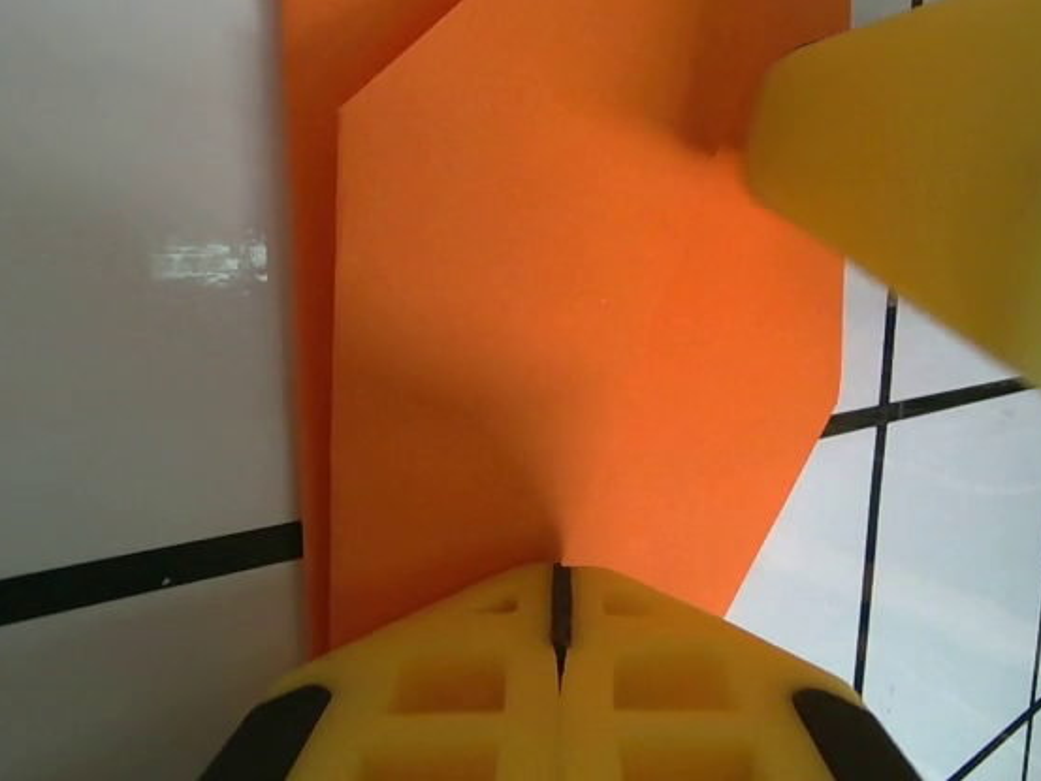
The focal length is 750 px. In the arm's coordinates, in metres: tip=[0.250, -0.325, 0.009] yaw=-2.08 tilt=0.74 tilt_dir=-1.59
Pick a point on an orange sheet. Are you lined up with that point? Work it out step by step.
Orange sheet: pixel (584, 366)
Going straight down, the gripper lands at: (546, 595)
Offset right in the picture ≈ 0.004 m
Offset up in the picture ≈ 0.030 m
Picture right, in the arm's axes = (cos(yaw), sin(yaw)) = (cos(-2.08), sin(-2.08)) = (-0.487, -0.873)
Picture up, in the arm's axes = (-sin(yaw), cos(yaw)) = (0.873, -0.487)
Move = offset right · picture right + offset up · picture up = 0.004 · (-0.487, -0.873) + 0.030 · (0.873, -0.487) = (0.024, -0.018) m
Goal = tip + move = (0.250, -0.325) + (0.024, -0.018) = (0.274, -0.343) m
Length of the move = √(0.024² + (-0.018)²) = 0.030 m
Lined up (within 0.02 m)? 0.030 ≥ 0.02, so no
